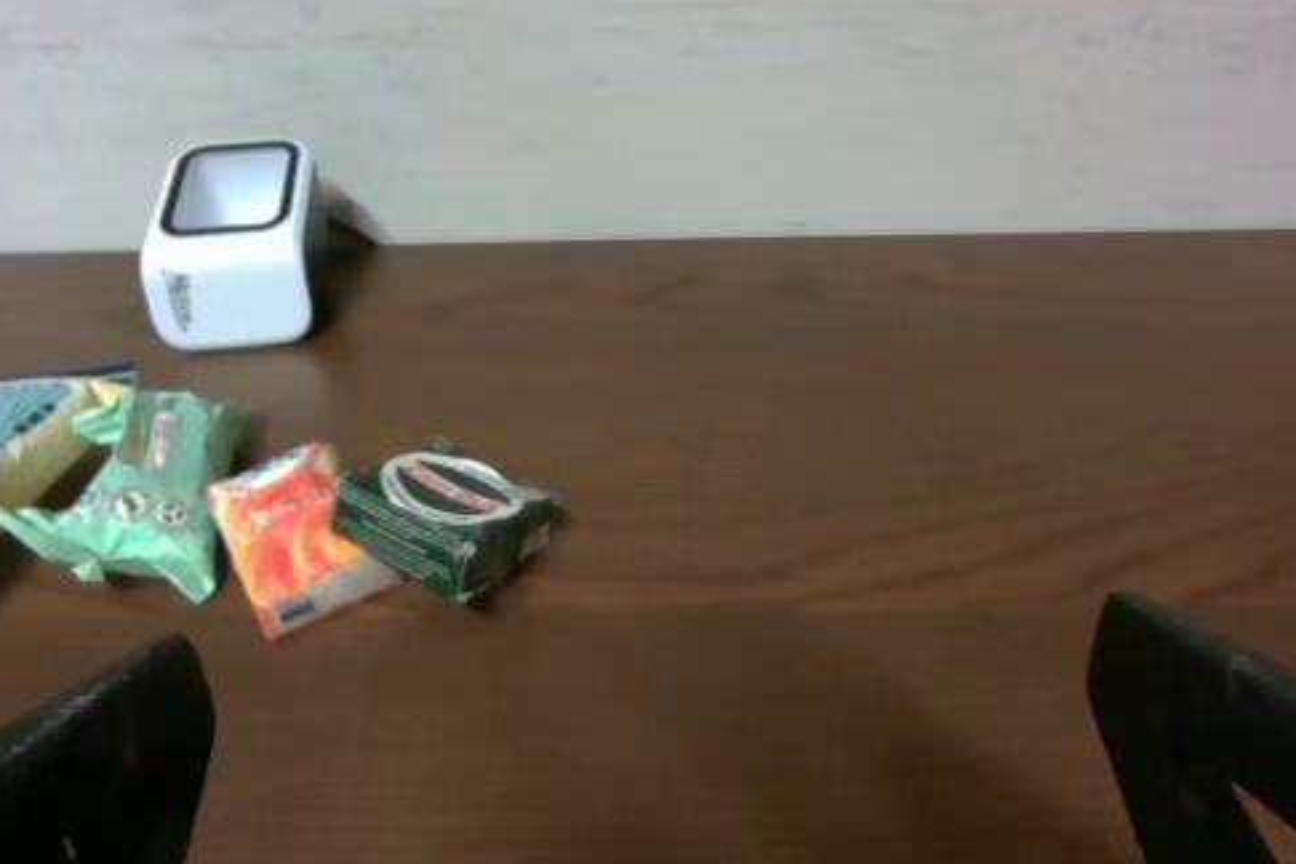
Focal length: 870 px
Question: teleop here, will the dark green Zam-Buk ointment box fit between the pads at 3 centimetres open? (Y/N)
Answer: N

